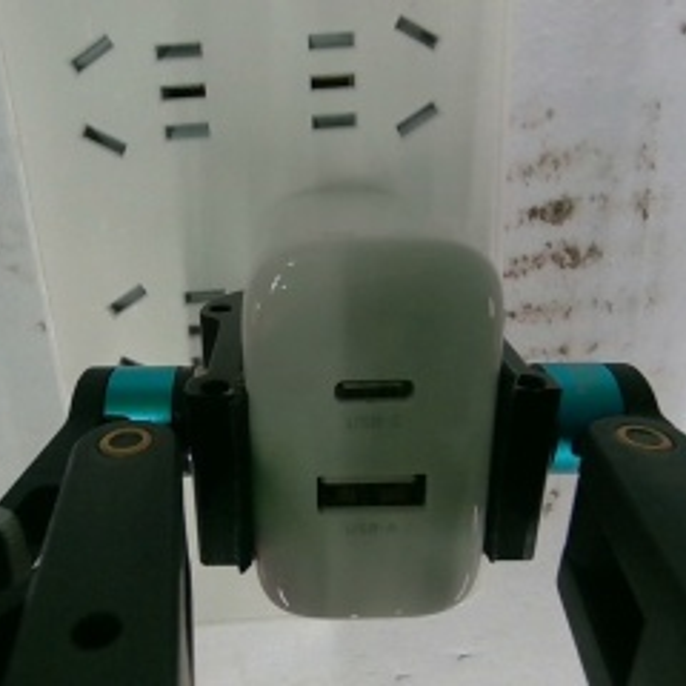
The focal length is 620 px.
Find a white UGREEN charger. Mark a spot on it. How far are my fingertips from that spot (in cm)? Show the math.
Where the fingertips would meet: at (333, 390), depth ~ 11.2 cm
White UGREEN charger: at (373, 310), depth ~ 7.8 cm
Forward = object depth - fingertip depth = 7.8 - 11.2 = -3.4 cm
Right of the fingertips ~ 0.2 cm
Down from the fingertips ~ -1.3 cm
Straight-line distance = sqrt(forward**2 + right**2 + down**2) = sqrt((-3.4)**2 + 0.2**2 + (-1.3)**2) = 3.6 cm
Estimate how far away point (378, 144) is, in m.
0.107
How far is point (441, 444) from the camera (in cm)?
8.3
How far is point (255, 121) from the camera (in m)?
0.106
